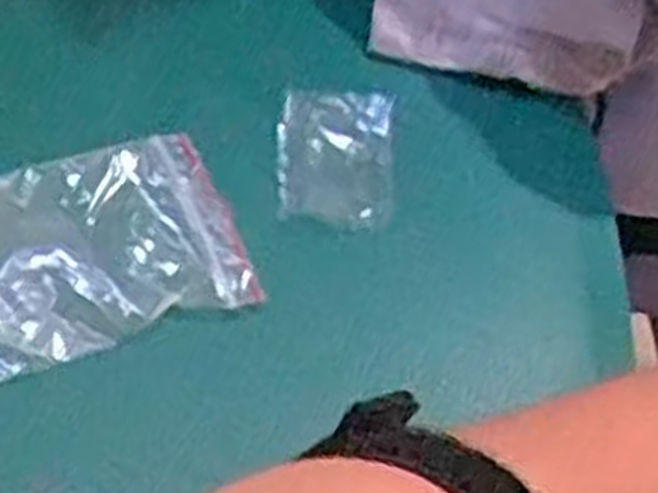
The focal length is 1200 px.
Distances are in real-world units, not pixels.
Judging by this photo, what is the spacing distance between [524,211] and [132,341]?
0.155 m

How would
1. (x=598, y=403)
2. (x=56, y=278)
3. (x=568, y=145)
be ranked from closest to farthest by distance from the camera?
(x=598, y=403) < (x=56, y=278) < (x=568, y=145)

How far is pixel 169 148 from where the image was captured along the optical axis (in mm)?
427

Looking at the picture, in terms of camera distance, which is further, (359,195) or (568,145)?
(568,145)

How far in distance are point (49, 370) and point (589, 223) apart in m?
0.204

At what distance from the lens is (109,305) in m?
0.386

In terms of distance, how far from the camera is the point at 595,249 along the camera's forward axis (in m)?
0.441

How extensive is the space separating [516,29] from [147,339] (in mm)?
194

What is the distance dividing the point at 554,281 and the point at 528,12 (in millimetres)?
105

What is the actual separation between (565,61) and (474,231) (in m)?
0.084

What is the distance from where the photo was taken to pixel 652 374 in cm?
32.2

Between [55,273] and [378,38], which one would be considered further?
[378,38]

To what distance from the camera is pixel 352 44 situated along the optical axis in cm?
48.8

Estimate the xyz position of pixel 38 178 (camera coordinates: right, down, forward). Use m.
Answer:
(-0.098, -0.023, 0.403)

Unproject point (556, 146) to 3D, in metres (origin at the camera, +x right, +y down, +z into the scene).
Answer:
(0.087, -0.038, 0.469)

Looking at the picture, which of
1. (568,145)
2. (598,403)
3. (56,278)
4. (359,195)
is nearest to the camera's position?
(598,403)

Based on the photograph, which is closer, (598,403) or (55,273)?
(598,403)

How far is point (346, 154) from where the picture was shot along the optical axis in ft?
1.450

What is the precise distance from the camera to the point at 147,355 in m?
0.378

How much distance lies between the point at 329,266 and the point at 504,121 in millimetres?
104

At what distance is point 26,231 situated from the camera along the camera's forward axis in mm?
393

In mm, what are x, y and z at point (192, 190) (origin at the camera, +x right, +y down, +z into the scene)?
(-47, -19, 415)

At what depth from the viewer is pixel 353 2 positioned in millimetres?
492
